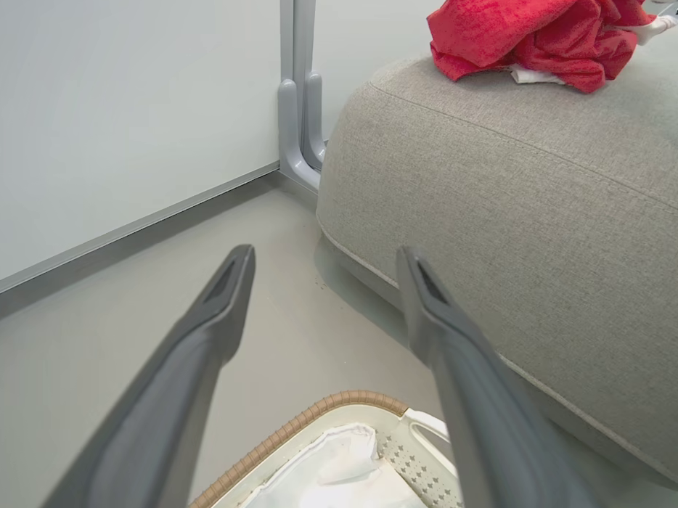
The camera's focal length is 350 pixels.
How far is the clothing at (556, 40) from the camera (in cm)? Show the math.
Actual size: about 19.5 cm
Opposite edges: (433, 40), (636, 40)
Size in pixels = 636 - 433 = 203 px
Distance = focal length * actual size / size in pixels = 350 * 19.5 / 203 = 33.6 cm
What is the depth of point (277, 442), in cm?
32.6
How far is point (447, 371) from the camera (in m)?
0.084
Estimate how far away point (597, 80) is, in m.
0.327
